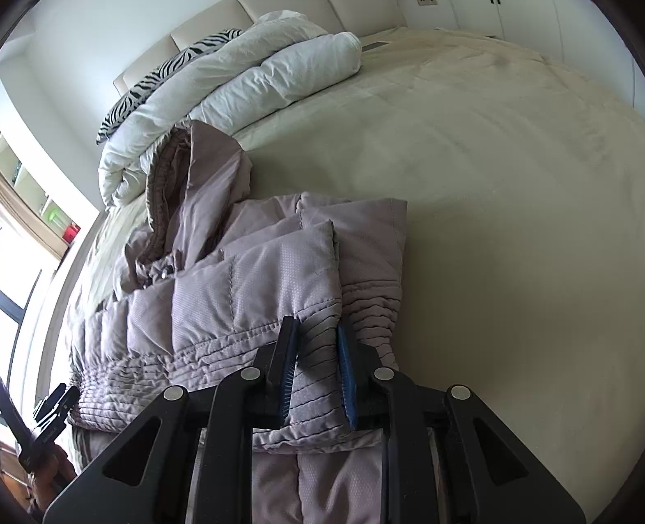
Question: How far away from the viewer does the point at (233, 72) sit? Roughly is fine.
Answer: 0.50 m

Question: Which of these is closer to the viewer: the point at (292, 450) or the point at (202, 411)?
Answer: the point at (202, 411)

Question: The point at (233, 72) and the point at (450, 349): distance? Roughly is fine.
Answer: 0.73 m

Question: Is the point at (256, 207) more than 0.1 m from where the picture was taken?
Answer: yes

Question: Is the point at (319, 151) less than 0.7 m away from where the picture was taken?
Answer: yes

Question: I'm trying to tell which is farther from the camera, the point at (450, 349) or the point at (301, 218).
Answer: the point at (301, 218)

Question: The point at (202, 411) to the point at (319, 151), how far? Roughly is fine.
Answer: 0.34 m

